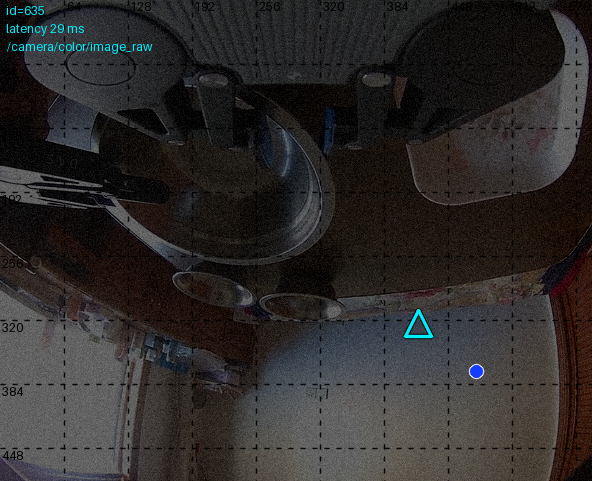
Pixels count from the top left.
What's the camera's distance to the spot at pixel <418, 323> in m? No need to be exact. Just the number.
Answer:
1.8
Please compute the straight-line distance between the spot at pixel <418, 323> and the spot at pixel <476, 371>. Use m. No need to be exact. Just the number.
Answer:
0.6
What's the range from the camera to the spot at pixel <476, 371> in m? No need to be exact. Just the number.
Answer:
1.4
